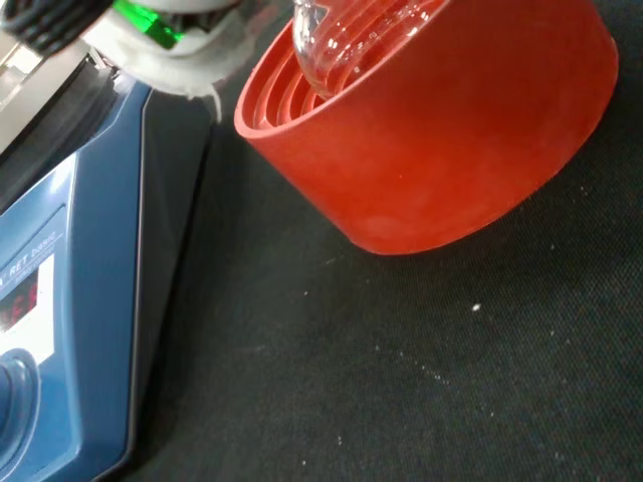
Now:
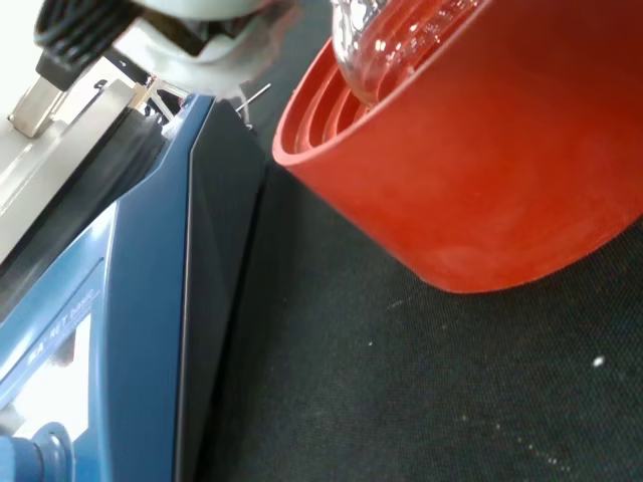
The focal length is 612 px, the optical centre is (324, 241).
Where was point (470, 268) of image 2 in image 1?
[391, 234]
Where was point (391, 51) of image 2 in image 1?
[341, 50]
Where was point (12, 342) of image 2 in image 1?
out of view
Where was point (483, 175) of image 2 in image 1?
[406, 162]
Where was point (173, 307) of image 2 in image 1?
[128, 254]
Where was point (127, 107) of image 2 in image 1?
[82, 62]
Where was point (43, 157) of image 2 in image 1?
[3, 104]
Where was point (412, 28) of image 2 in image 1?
[360, 31]
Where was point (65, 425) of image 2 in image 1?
[30, 351]
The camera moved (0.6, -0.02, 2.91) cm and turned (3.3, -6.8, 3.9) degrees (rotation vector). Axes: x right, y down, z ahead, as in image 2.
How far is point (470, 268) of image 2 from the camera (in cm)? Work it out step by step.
In image 1: (391, 234)
Lens distortion: small
Without the rotation = (391, 234) rotated by (-3.3, 6.8, -3.9) degrees = (466, 262)
Shift in y = 262 - 268 = -6 px, too small to triangulate
Depth by eye ≈ 12.9 cm
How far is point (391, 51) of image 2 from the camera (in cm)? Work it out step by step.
In image 1: (341, 50)
Lens distortion: small
Without the rotation = (341, 50) rotated by (-3.3, 6.8, -3.9) degrees = (402, 83)
Shift in y = 83 - 51 = 32 px
Pixels from centre = 83 - 241 = -158 px
Depth = (focal length · move down - pixels from centre · move ahead) / shift = (612 · (-0.02) - (-158) · 2.91) / 32 = (-12.24 - (-459.78)) / 32 = 447.54 / 32 = 14.0 cm
